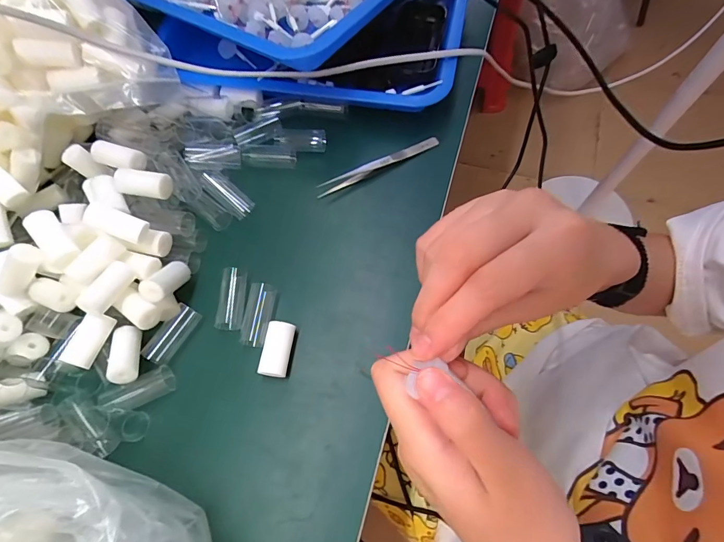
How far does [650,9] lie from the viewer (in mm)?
1721

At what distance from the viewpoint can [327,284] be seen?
33.7cm

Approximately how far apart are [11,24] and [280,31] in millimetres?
201

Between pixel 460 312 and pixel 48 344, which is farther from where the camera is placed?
pixel 48 344

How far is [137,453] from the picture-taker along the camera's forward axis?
28.9cm

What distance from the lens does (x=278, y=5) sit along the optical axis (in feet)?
1.220

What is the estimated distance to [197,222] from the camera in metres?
0.352

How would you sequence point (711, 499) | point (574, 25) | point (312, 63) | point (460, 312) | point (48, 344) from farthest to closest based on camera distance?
point (574, 25) → point (312, 63) → point (48, 344) → point (711, 499) → point (460, 312)

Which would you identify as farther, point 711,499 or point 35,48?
point 35,48

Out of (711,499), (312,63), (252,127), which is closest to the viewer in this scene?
(711,499)

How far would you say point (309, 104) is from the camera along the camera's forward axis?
1.314ft

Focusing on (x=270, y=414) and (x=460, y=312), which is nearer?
(x=460, y=312)

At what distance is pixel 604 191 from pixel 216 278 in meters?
1.086

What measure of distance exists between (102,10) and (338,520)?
437mm

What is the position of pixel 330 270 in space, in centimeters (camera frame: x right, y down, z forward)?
(-2.8, 0.0, 34.2)

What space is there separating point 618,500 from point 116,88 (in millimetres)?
512

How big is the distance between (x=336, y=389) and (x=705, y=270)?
0.302 meters

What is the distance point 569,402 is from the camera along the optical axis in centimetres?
41.5

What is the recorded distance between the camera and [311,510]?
270mm

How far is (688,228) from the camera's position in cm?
32.4

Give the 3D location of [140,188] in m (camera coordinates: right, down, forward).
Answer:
(-0.181, -0.068, 0.321)

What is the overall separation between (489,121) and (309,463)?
4.742ft

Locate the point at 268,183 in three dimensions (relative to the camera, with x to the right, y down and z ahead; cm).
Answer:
(-9.0, -8.4, 37.6)
